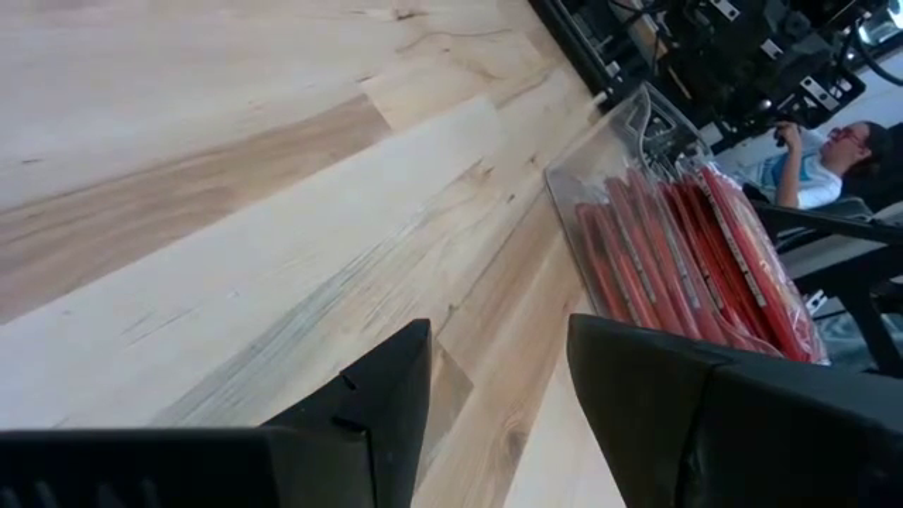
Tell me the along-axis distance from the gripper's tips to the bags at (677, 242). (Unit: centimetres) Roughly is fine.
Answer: 24 centimetres.
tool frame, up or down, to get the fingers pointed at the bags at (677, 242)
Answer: Down.
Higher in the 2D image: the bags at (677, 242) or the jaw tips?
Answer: The bags at (677, 242).
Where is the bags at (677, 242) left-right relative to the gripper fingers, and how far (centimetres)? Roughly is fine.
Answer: Right by 16 centimetres.
